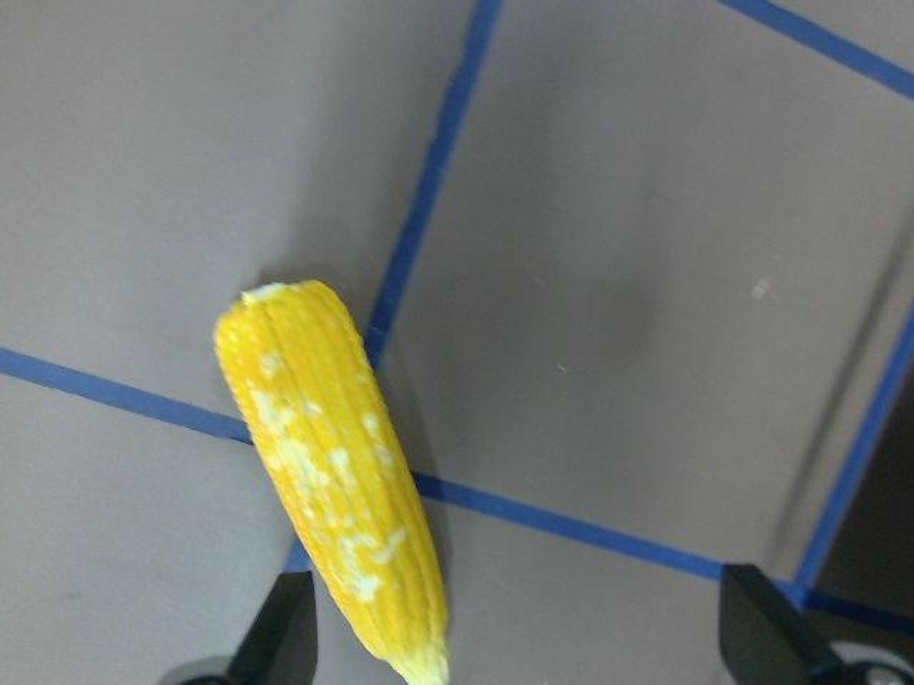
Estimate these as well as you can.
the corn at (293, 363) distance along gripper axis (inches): 3.0
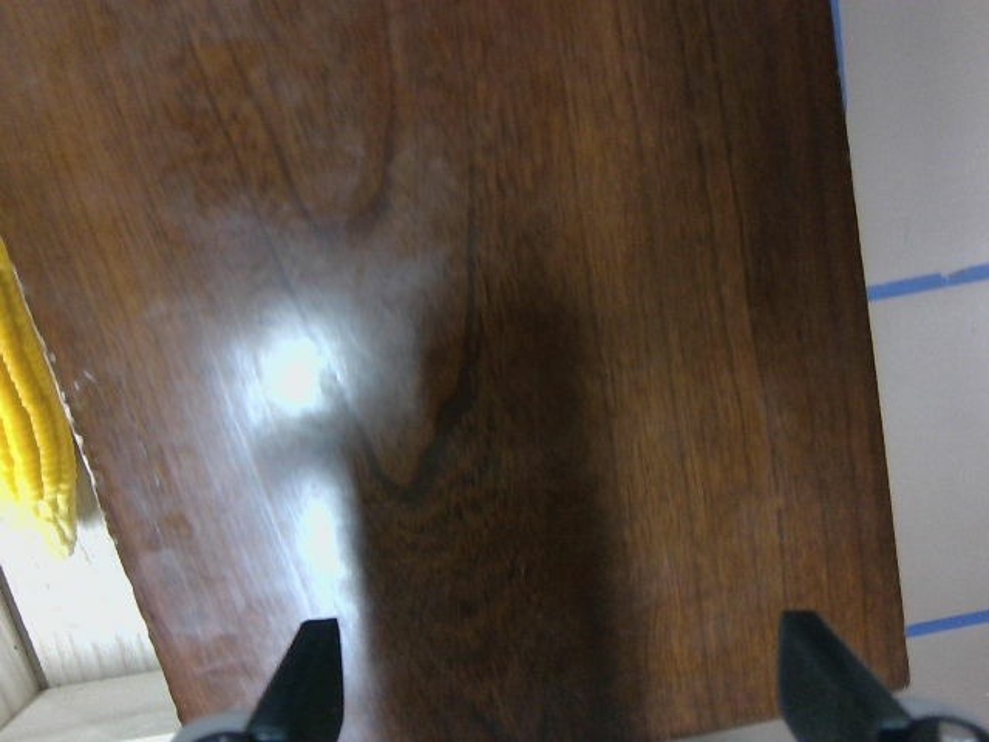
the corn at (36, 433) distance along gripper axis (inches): 5.2
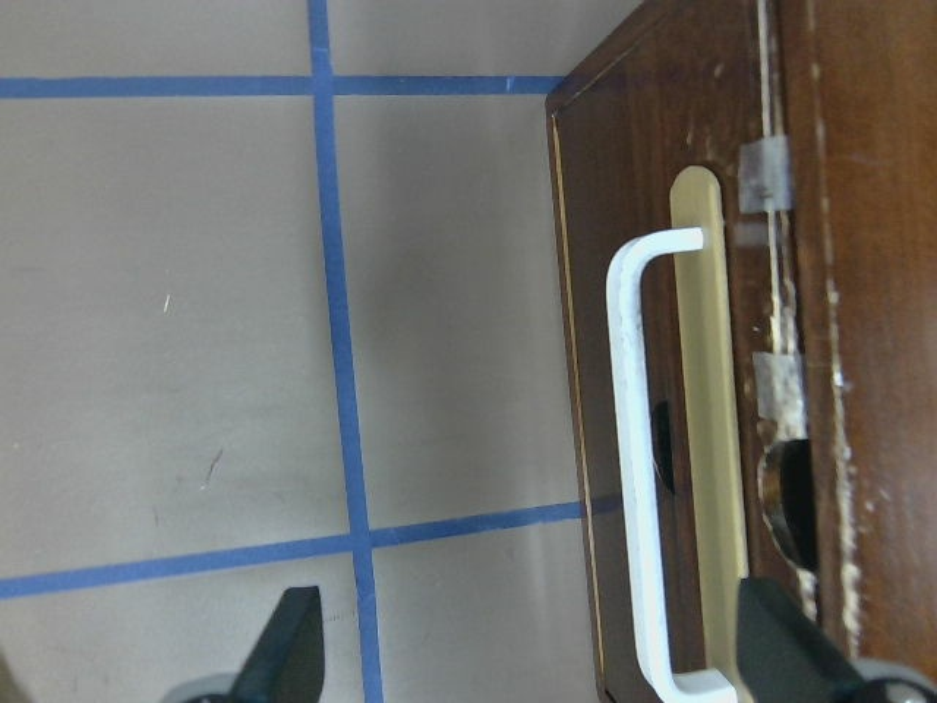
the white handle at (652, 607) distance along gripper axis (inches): 2.8
